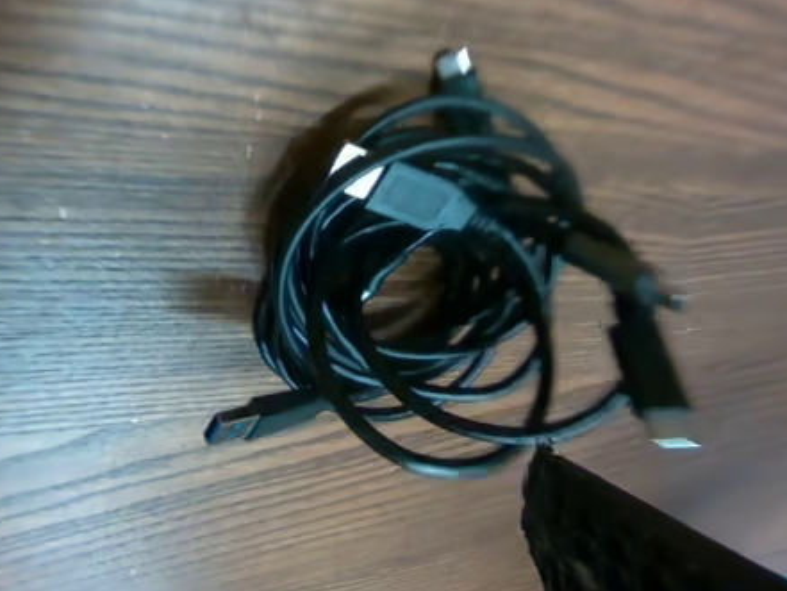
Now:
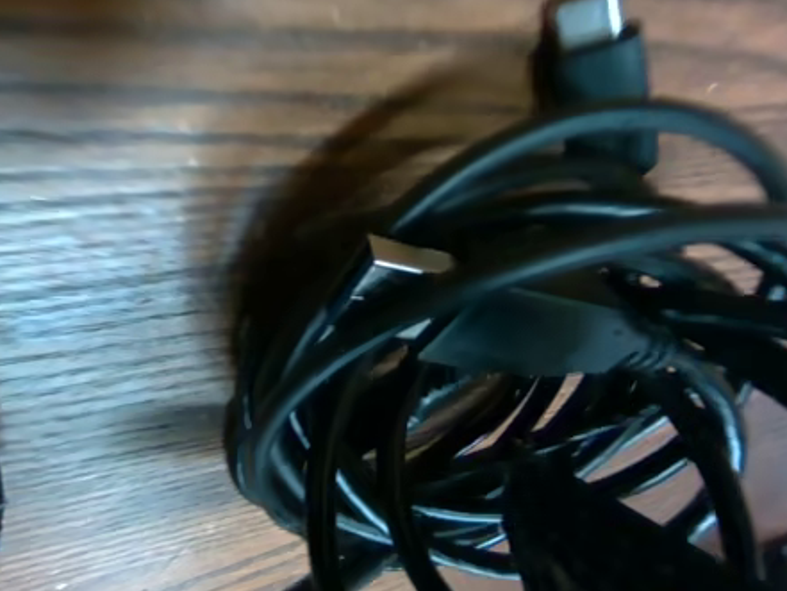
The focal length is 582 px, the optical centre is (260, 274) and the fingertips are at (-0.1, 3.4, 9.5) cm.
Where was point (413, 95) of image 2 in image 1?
[370, 97]
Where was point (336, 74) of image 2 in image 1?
[331, 80]
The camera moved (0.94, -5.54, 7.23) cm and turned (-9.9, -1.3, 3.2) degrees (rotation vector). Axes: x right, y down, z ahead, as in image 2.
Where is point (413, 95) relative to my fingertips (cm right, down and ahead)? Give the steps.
In image 1: (370, 97)
Lens distortion: small
Without the rotation = (370, 97) rotated by (9.9, 1.3, -3.2) degrees = (379, -28)
Disparity in y = -28 − 95 = -123 px
Pixels from centre = -28 − 274 = -302 px
Depth = (focal length × move down − pixels from centre × move ahead) / disparity = (582 × (-5.54) − (-302) × 7.23) / (-123) = (-3224.28 − (-2183.46)) / (-123) = -1040.82 / (-123) = 8.5 cm
Right of the camera = (x − centre x) × depth / focal length = (413 − 260) × 8.5 / 582 = 2.2 cm
Down from the camera = (y − centre y) × depth / focal length = (95 − 274) × 8.5 / 582 = -2.6 cm
Offset = (right, down, depth) − fingertips = (2.2, -2.6, 8.5) − (-0.1, 3.4, 9.5) = (2.3, -6.0, -1.0) cm
Between the fingers? no
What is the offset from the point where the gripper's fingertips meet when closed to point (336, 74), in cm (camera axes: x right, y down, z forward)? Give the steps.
In image 1: (331, 80)
Lens distortion: small
Without the rotation = (331, 80) rotated by (9.9, 1.3, -3.2) degrees = (336, -45)
Disparity in y = -45 − 74 = -119 px
Pixels from centre = -45 − 274 = -319 px
Depth = (focal length × move down − pixels from centre × move ahead) / disparity = (582 × (-5.54) − (-319) × 7.23) / (-119) = (-3224.28 − (-2306.37)) / (-119) = -917.91 / (-119) = 7.7 cm
Right of the camera = (x − centre x) × depth / focal length = (336 − 260) × 7.7 / 582 = 1.0 cm
Down from the camera = (y − centre y) × depth / focal length = (74 − 274) × 7.7 / 582 = -2.6 cm
Offset = (right, down, depth) − fingertips = (1.0, -2.6, 7.7) − (-0.1, 3.4, 9.5) = (1.1, -6.0, -1.8) cm
Between the fingers? no
